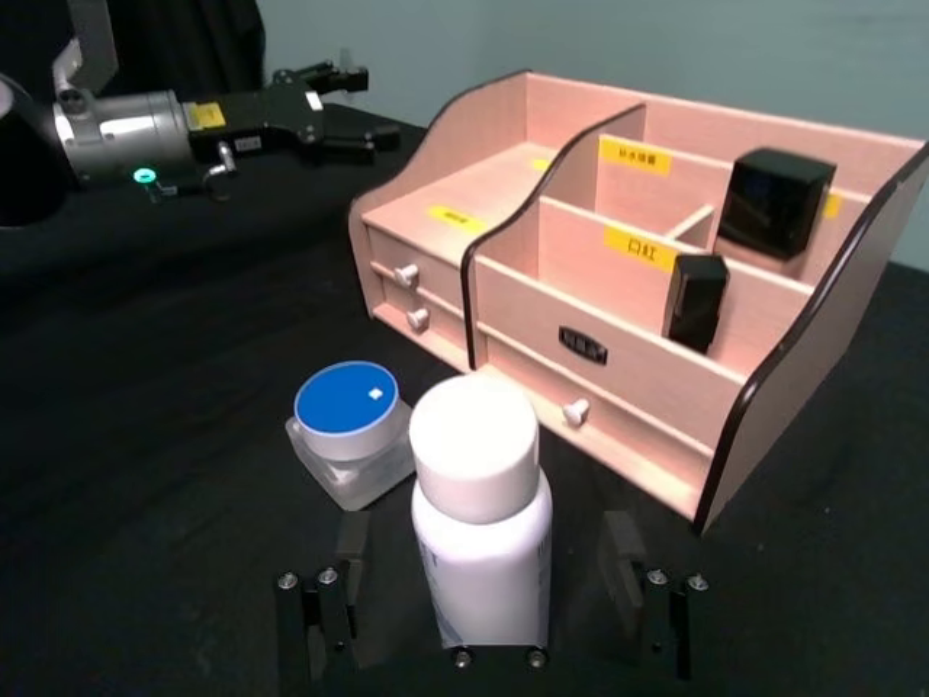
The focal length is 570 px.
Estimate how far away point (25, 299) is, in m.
0.500
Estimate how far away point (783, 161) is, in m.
0.259
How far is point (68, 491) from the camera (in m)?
0.332
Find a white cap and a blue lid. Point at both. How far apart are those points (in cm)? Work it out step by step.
White cap: pixel (472, 424), depth: about 15.6 cm
Blue lid: pixel (350, 395), depth: about 29.8 cm
Difference in the image plane: about 6.1 cm
Depth difference = 29.8 - 15.6 = 14.2 cm
Distance = sqrt(difference in the image plane^2 + depth difference^2) = sqrt(6.1^2 + 14.2^2) = 15.5 cm
